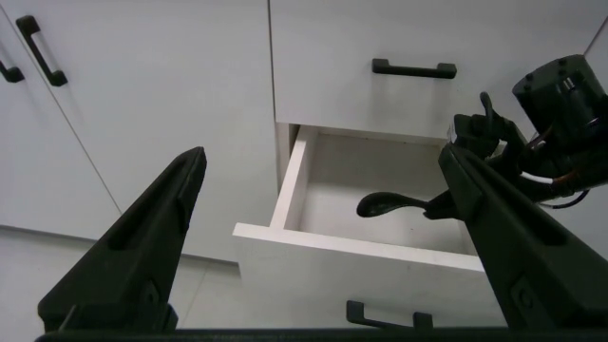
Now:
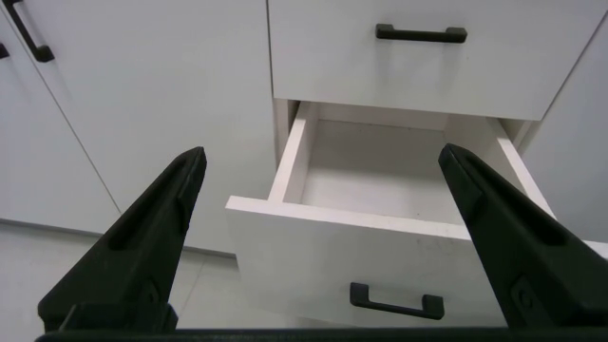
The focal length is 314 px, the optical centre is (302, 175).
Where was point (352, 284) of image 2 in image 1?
[349, 302]
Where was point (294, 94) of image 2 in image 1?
[296, 118]
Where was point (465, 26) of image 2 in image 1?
[455, 63]
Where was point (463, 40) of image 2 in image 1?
[453, 76]
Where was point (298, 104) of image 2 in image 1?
[299, 125]
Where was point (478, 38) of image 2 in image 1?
[468, 74]
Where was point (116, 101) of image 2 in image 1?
[125, 121]
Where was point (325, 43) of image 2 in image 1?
[324, 75]
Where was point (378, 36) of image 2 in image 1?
[374, 71]
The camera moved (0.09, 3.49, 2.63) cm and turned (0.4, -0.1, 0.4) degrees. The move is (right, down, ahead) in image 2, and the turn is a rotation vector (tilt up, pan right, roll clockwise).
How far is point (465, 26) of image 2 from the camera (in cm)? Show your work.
Same point in image 1: (455, 63)
Lens distortion: small
With the camera's turn undone = (455, 63) rotated by (-0.4, 0.1, -0.4) degrees = (455, 64)
Parallax in y = 64 - 26 = 38 px
Pixels from centre = 64 - 175 = -111 px
Depth = (focal length * move down - pixels from centre * move ahead) / parallax = (314 * 3.49 - (-111) * 2.63) / 38 = (1095.86 - (-291.93)) / 38 = 1387.79 / 38 = 36.5 cm
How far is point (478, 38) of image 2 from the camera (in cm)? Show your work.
Same point in image 1: (468, 74)
Lens distortion: small
With the camera's turn undone = (468, 74) rotated by (-0.4, 0.1, -0.4) degrees = (468, 75)
Parallax in y = 75 - 38 = 37 px
Pixels from centre = 75 - 175 = -100 px
Depth = (focal length * move down - pixels from centre * move ahead) / parallax = (314 * 3.49 - (-100) * 2.63) / 37 = (1095.86 - (-263)) / 37 = 1358.86 / 37 = 36.7 cm
